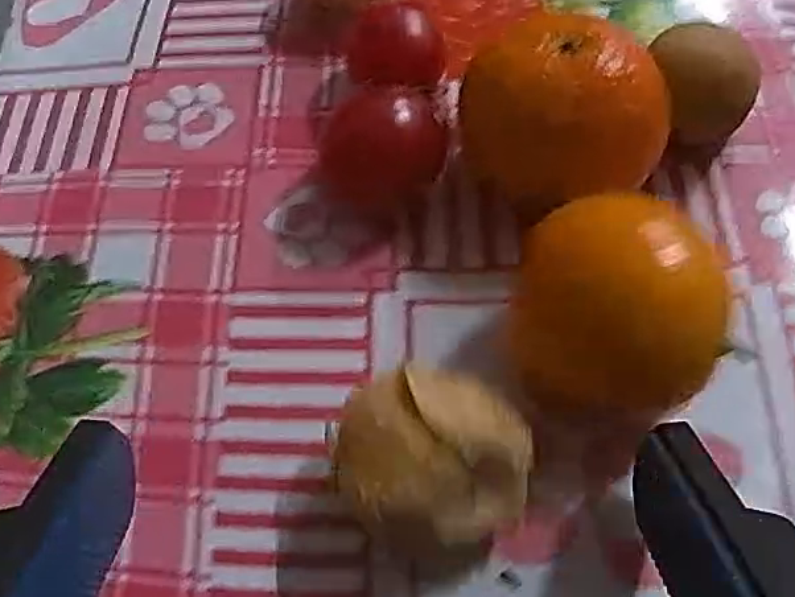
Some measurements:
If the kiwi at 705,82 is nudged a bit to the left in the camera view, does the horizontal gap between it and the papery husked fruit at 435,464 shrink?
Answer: Yes.
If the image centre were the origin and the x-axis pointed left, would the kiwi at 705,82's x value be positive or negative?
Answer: Negative.
